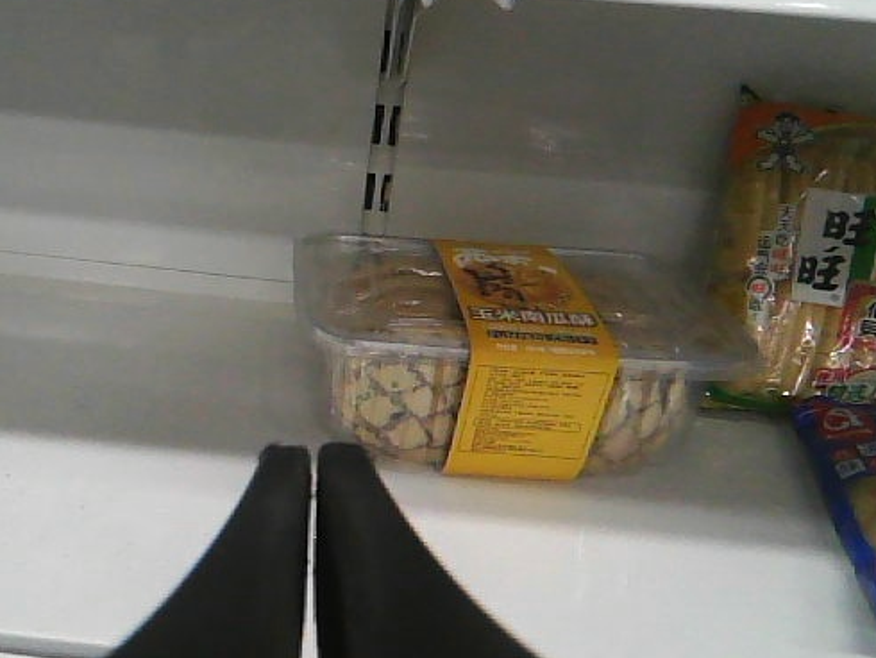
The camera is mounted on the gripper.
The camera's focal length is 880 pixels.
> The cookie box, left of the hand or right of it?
Right
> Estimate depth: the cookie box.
436 millimetres
